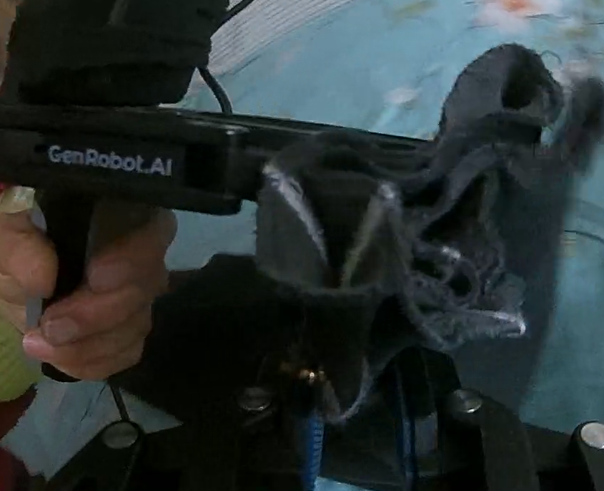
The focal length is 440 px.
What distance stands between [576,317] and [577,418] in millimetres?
61

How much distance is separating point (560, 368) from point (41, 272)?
239 millimetres

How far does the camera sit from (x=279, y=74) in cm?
70.5

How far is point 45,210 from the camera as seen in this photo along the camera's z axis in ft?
0.48

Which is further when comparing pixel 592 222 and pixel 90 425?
pixel 90 425

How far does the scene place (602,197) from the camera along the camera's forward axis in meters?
0.23

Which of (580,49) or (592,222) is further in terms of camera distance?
(580,49)

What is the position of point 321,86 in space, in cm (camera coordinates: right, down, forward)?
(2.5, -22.5, 59.8)

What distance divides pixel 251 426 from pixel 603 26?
46.4 cm

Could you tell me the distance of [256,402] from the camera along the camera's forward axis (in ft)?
0.27

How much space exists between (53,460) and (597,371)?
58.3cm

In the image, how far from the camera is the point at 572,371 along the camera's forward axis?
189 millimetres

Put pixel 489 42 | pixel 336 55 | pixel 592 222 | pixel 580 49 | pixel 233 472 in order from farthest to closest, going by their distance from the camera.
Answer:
pixel 336 55 → pixel 489 42 → pixel 580 49 → pixel 592 222 → pixel 233 472

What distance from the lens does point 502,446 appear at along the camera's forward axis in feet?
0.21

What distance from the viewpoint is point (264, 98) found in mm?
700

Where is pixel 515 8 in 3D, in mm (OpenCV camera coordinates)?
(247, -277, 419)

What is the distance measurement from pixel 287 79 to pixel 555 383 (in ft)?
2.01

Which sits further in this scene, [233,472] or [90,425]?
[90,425]

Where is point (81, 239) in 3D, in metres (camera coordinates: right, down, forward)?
(-0.082, -0.001, 0.149)

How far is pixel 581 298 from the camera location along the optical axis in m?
0.21

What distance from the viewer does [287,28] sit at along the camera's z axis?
28.09 inches

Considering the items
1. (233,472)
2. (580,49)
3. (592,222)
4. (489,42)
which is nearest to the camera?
(233,472)
